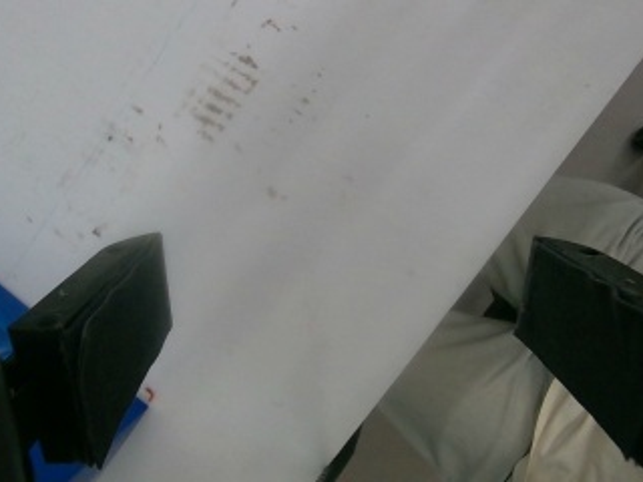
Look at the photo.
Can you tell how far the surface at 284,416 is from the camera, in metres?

0.341 metres, roughly.

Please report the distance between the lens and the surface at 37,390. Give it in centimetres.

Close to 6.4 centimetres.

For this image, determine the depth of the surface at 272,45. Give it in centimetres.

I'd say 33.7 centimetres.

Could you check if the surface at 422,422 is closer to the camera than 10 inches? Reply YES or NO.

NO

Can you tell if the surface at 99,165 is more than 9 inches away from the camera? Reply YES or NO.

YES

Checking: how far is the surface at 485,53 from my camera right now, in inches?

Estimated at 13.2 inches.

